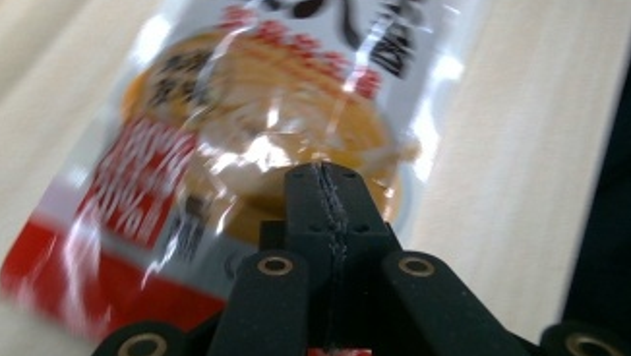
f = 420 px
How much farther pixel (99, 256) is than pixel (390, 260) from the camera: 0.027 metres.
The estimated distance from the red-and-white spouted pouch at (260, 134) to pixel (99, 256) is 0.050 metres.
The real-world distance between pixel (390, 260) and pixel (37, 355) is approximately 0.091 metres.
From the lens, the red-and-white spouted pouch at (260, 134) is about 0.106 metres away.
The camera's distance to pixel (86, 28) is greater than its distance to pixel (37, 355) by 0.022 metres.
Pixel (283, 62) has a depth from the camera of 0.111 metres.
Straight-line distance, pixel (86, 28) to pixel (78, 244): 0.066 metres.
As the crow flies, pixel (105, 89) to pixel (283, 62) is 0.053 metres.
